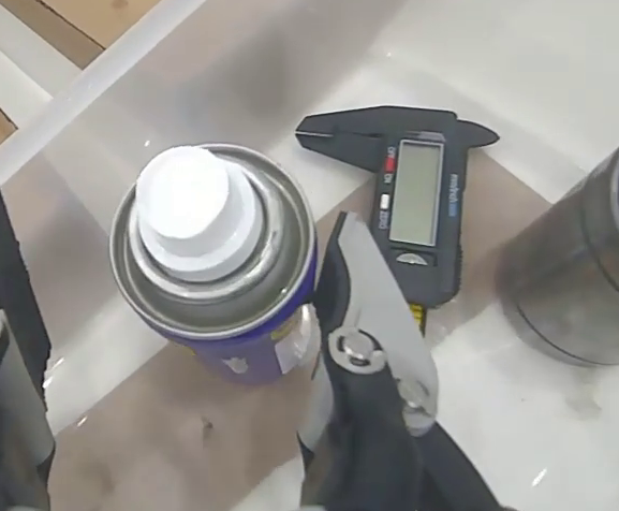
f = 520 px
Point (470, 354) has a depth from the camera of 19.5 centimetres.
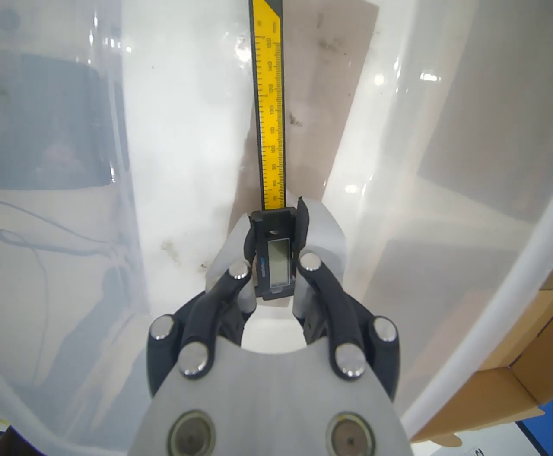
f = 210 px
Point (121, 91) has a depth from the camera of 10.8 centimetres.
